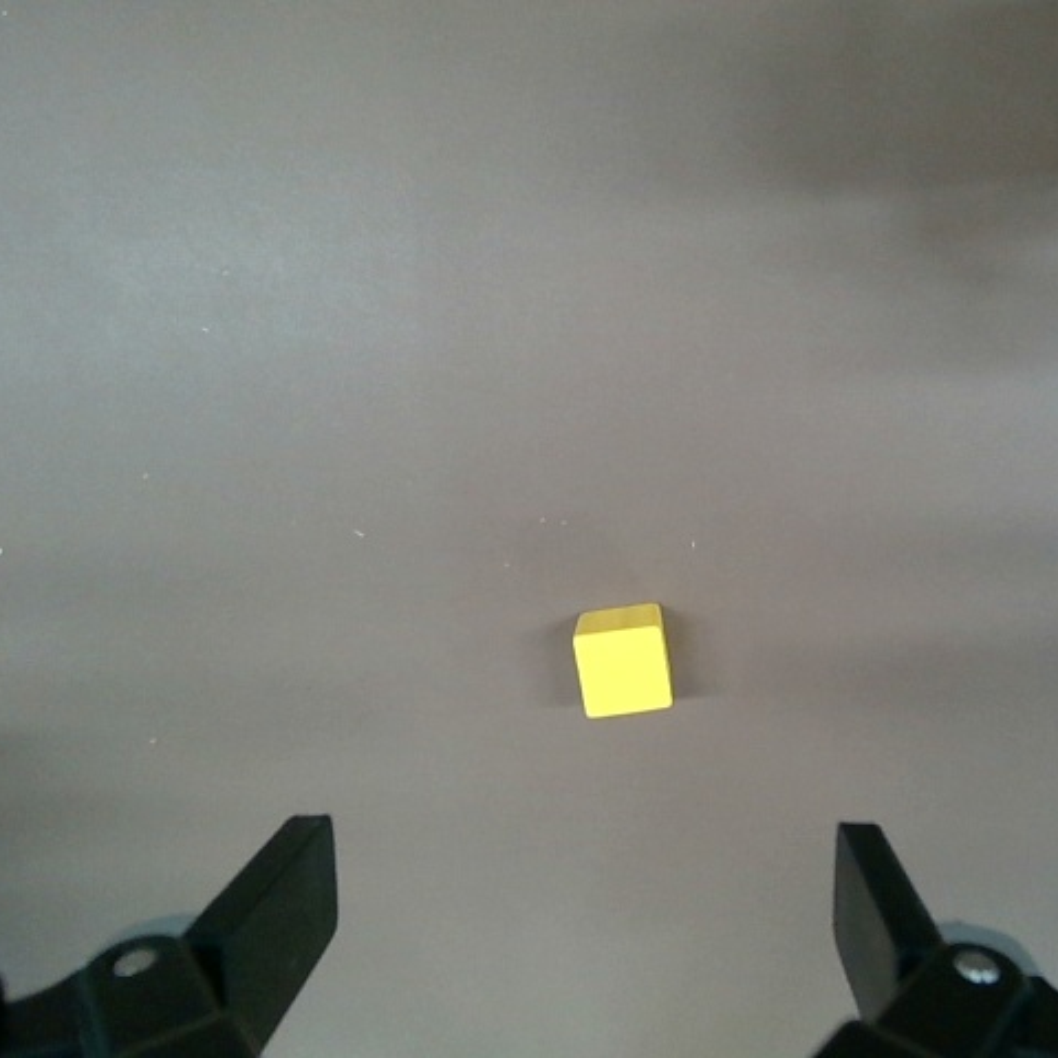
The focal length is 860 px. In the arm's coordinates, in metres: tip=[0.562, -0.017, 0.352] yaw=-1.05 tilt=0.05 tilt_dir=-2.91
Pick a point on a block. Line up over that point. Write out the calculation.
Block: at (622, 660)
Going straight down, the gripper lands at: (633, 537)
Gap right in the image ~ -0.006 m
Gap up in the image ~ -0.061 m
Image right, in the arm's axes = (cos(yaw), sin(yaw)) = (cos(-1.05), sin(-1.05)) = (0.498, -0.867)
Image up, in the arm's axes = (-sin(yaw), cos(yaw)) = (0.867, 0.498)
Move = gap right * image right + gap up * image up = -0.006 * (0.498, -0.867) + (-0.061) * (0.867, 0.498) = (-0.056, -0.025) m
New position = tip + move = (0.562, -0.017) + (-0.056, -0.025) = (0.506, -0.042) m
Distance to move = sqrt((-0.056)**2 + (-0.025)**2) = 0.061 m
Lined up before the move (within 0.02 m)? 0.061 >= 0.02, so no
